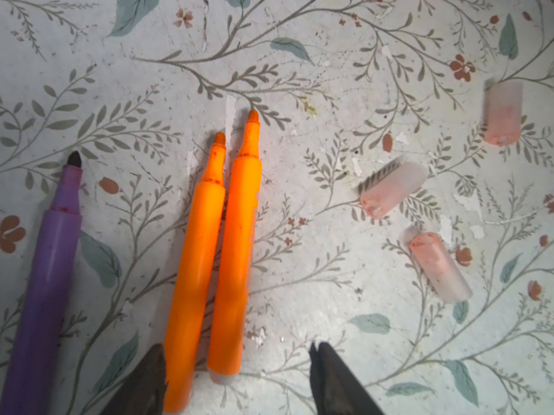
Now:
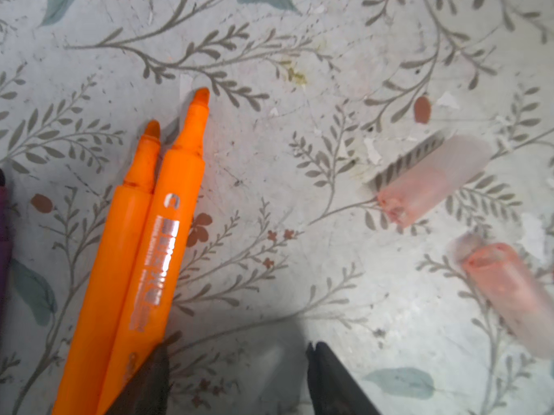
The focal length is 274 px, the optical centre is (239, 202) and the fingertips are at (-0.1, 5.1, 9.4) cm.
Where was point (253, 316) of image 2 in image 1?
[277, 279]
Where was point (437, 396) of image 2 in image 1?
[391, 332]
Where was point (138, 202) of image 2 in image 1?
[217, 194]
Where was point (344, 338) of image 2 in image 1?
[337, 294]
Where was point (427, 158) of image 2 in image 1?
[390, 175]
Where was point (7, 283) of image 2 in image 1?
[76, 251]
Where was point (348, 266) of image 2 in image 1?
[340, 245]
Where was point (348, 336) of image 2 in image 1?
[339, 293]
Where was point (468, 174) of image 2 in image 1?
[414, 187]
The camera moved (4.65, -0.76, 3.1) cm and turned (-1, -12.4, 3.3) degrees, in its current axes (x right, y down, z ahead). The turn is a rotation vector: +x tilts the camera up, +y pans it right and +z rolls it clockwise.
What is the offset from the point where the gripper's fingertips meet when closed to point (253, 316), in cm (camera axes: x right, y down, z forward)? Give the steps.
Same point in image 1: (277, 279)
Lens distortion: small
With the camera's turn undone = (277, 279) rotated by (1, 12.4, -3.3) degrees = (345, 274)
Parallax in x = 345 - 253 = 92 px
Pixels from centre = 345 - 239 = 106 px
Depth = (focal length * move right - pixels from centre * move ahead) / parallax = (274 * 4.65 - 106 * 3.1) / 92 = (1274.1 - 328.6) / 92 = 945.5 / 92 = 10.3 cm
Right of the camera ~ 0.5 cm
Down from the camera ~ 4.0 cm
Offset = (right, down, depth) - fingertips = (0.5, 4.0, 10.3) - (-0.1, 5.1, 9.4) = (0.6, -1.1, 0.9) cm
Between the fingers? maybe
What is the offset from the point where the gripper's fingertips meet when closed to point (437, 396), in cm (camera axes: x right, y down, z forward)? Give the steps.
Same point in image 1: (391, 332)
Lens distortion: small
With the camera's turn undone = (391, 332) rotated by (1, 12.4, -3.3) degrees = (488, 335)
Parallax in y = 335 - 396 = -61 px
Pixels from centre = 335 - 202 = 133 px
Depth = (focal length * move down - pixels from centre * move ahead) / parallax = (274 * (-0.76) - 133 * 3.1) / (-61) = (-208.24 - 412.3) / (-61) = -620.54 / (-61) = 10.2 cm
Right of the camera ~ 7.4 cm
Down from the camera ~ 6.8 cm
Offset = (right, down, depth) - fingertips = (7.4, 6.8, 10.2) - (-0.1, 5.1, 9.4) = (7.5, 1.7, 0.8) cm
Between the fingers? no
